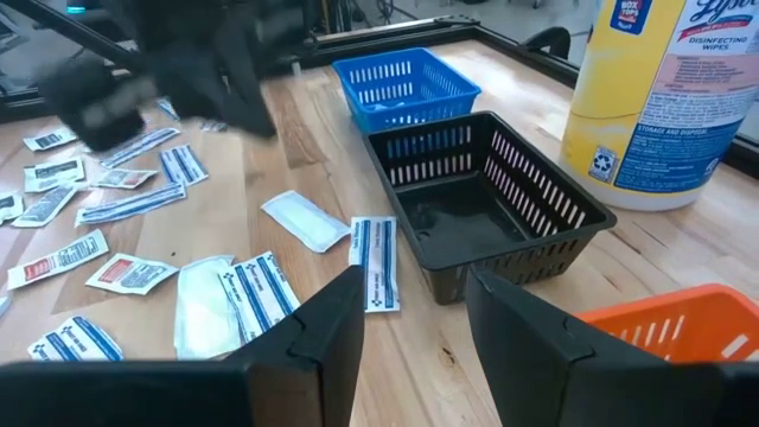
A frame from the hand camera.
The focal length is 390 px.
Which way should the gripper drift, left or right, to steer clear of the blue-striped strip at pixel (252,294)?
Right.
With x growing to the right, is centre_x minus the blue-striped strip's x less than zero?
No.
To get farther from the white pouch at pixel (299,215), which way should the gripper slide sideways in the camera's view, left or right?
Right.
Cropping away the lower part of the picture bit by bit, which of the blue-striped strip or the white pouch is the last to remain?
The white pouch.
